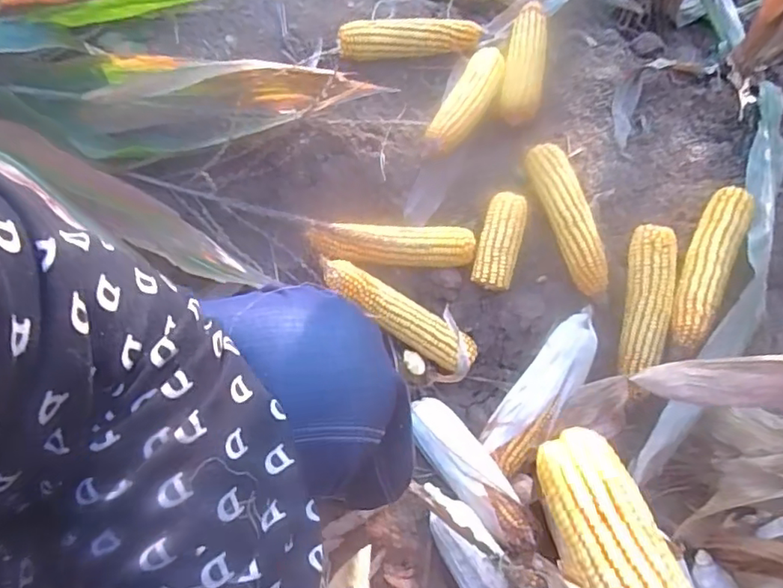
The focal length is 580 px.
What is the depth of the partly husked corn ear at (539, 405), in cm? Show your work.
Edge pixels: (593, 321), (493, 459)
Actual size ~ 22.1 cm
Size in the image = sqrt((593 - 493)**2 + (459 - 321)**2) = 170 px
Depth = focal length * actual size / size in the image = 580 * 22.1 / 170 = 75.4 cm
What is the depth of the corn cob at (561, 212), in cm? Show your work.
Edge pixels: (537, 144), (604, 296)
Actual size ~ 22.5 cm
Size in the image = sqrt((604 - 537)**2 + (296 - 144)**2) = 166 px
Depth = focal length * actual size / size in the image = 580 * 22.5 / 166 = 78.6 cm
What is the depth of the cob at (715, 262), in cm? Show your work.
Edge pixels: (738, 186), (676, 355)
Actual size ~ 23.2 cm
Size in the image = sqrt((738 - 676)**2 + (355 - 186)**2) = 180 px
Depth = focal length * actual size / size in the image = 580 * 23.2 / 180 = 74.8 cm
